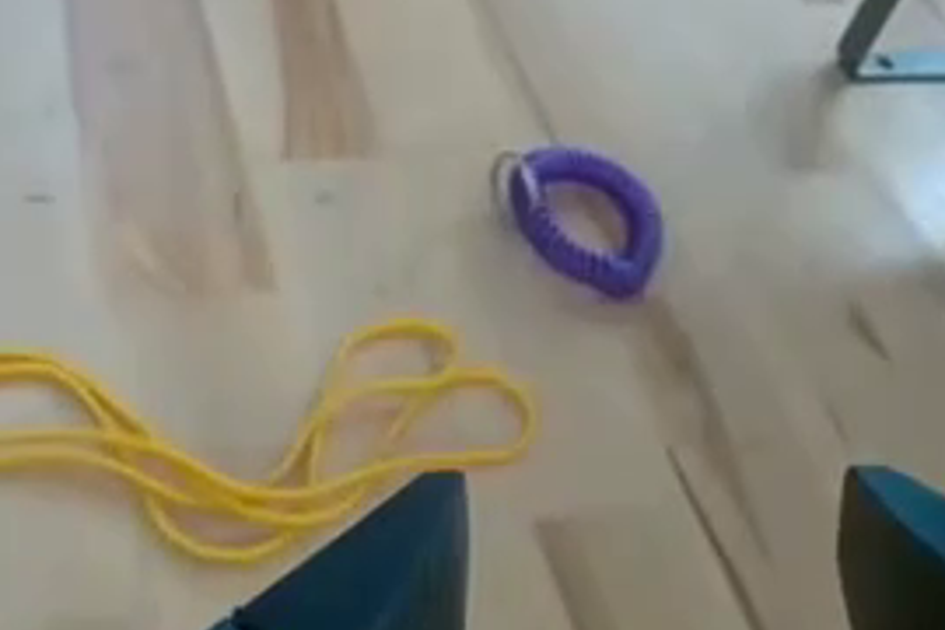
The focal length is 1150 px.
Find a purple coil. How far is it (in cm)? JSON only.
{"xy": [558, 166], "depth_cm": 34.7}
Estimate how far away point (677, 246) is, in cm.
35.4
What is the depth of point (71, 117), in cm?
32.0
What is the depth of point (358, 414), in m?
0.283
